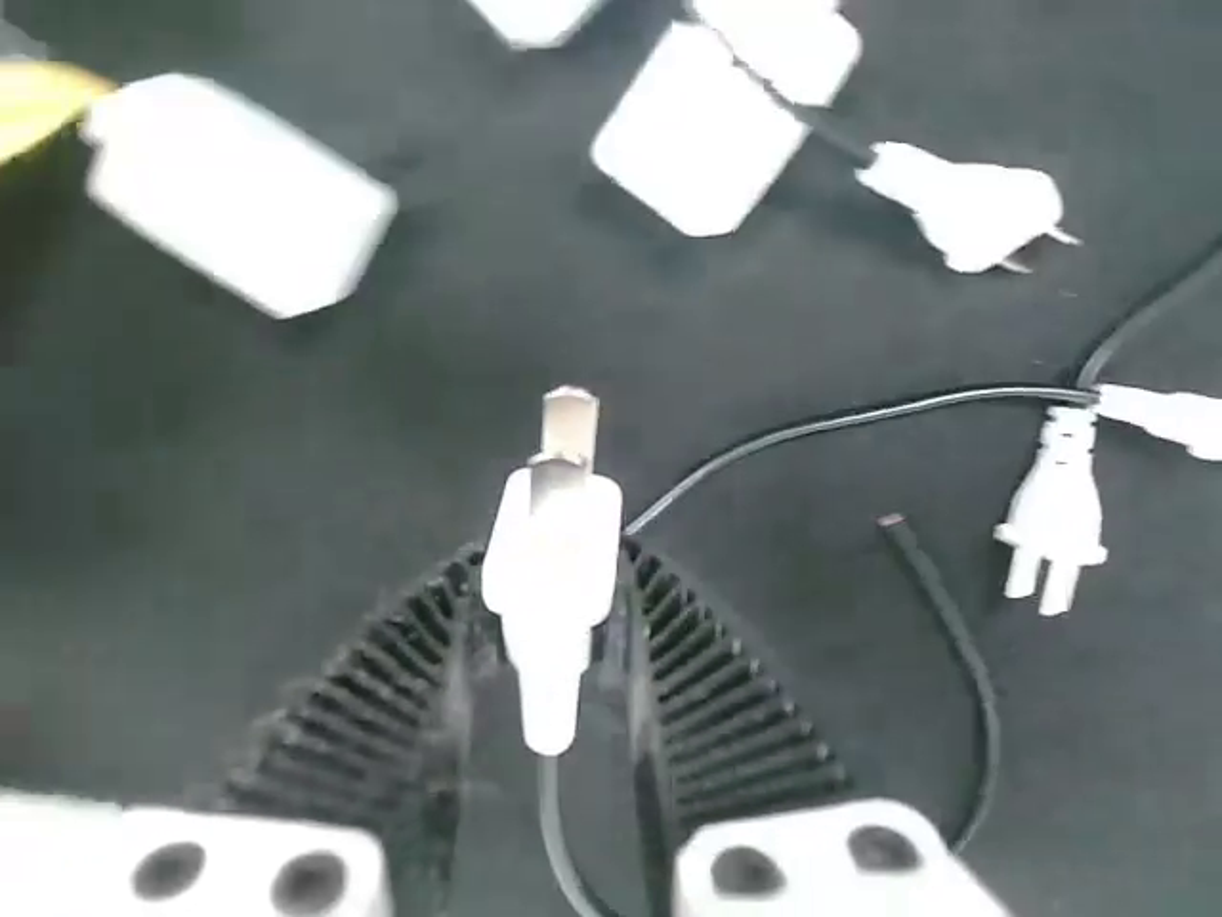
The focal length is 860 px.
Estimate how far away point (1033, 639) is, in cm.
25.7
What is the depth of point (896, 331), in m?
0.219
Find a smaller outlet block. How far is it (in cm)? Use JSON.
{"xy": [695, 128], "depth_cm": 18.1}
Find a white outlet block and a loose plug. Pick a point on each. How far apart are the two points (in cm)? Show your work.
White outlet block: at (241, 190), depth ≈ 18.0 cm
Loose plug: at (965, 205), depth ≈ 19.1 cm
Difference across the image ≈ 15.4 cm
Depth difference = 19.1 - 18.0 = 1.1 cm
Total distance = √(difference across the image² + depth difference²) = √(15.4² + 1.1²) = 15.4 cm
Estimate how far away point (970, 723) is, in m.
0.268
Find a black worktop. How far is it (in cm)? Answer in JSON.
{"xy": [342, 440], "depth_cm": 22.4}
